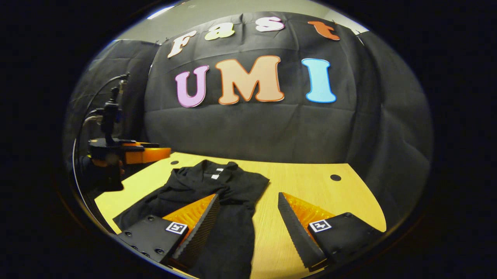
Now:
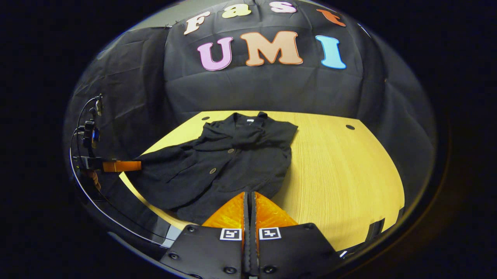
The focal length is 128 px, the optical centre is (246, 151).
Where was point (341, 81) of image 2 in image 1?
[328, 119]
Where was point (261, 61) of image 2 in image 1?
[236, 98]
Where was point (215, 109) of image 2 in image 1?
[188, 152]
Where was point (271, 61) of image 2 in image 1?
[247, 98]
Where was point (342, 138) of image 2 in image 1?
[323, 194]
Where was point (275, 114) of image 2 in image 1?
[247, 164]
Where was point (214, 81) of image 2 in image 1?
[187, 119]
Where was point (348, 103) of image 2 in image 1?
[334, 145]
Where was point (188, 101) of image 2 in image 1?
[163, 139]
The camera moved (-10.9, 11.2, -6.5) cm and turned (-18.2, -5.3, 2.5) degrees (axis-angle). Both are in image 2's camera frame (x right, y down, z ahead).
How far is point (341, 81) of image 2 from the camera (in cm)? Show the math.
Match in image 1: (328, 119)
Lens distortion: too large to triangulate
Depth by eye ≈ 49.7 cm
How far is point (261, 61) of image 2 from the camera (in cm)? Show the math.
Match in image 1: (236, 98)
Lens distortion: too large to triangulate
Depth by eye ≈ 58.8 cm
